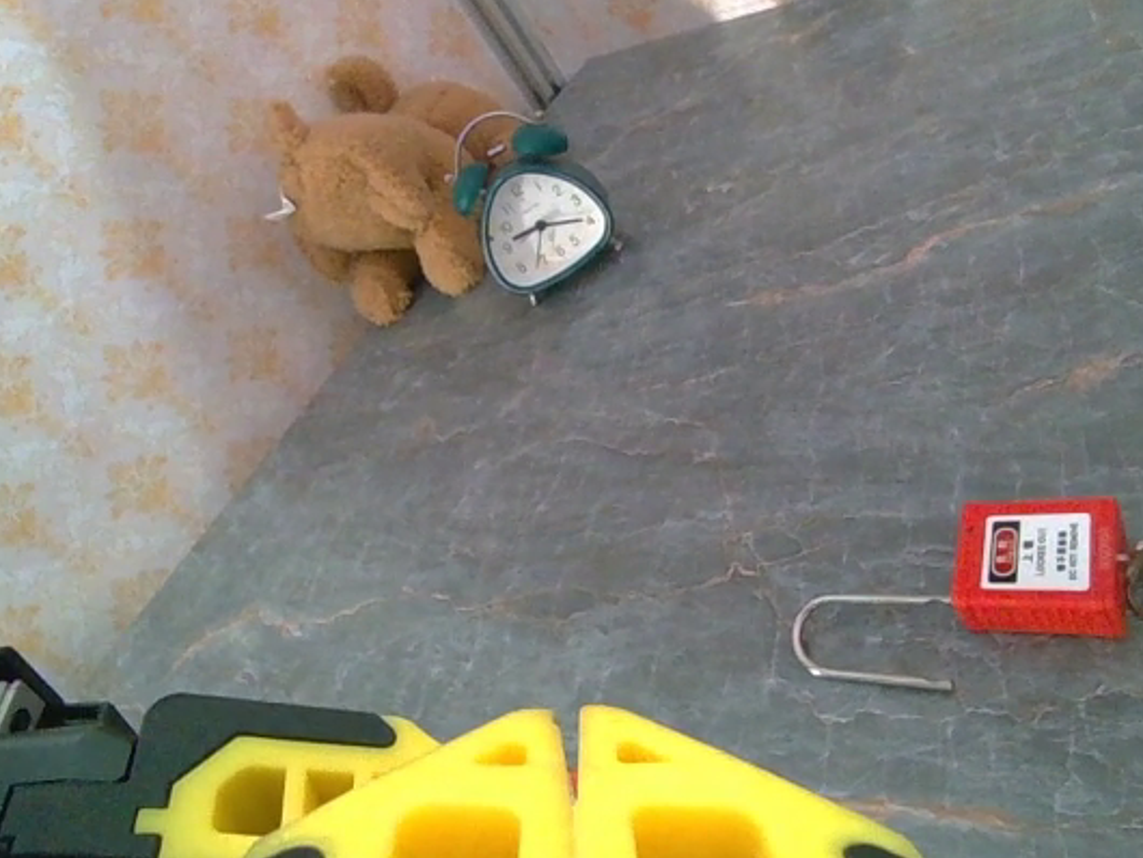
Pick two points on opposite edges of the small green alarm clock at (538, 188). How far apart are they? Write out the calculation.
True size ≈ 7.2 cm
Opposite edges: (481, 226), (577, 163)
Size in the image = sqrt((577 - 481)^2 + (226 - 163)^2) = 115 px
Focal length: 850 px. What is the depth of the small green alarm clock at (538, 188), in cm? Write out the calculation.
Distance from the camera = focal length * true size / size in the image = 850 * 7.2 / 115 = 53.2 cm
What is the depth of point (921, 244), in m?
0.400
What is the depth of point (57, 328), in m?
0.616
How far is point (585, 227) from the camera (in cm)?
53.3
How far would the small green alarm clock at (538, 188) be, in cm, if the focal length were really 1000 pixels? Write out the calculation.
Distance from the camera = focal length * true size / size in the image = 1000 * 7.2 / 115 = 62.6 cm
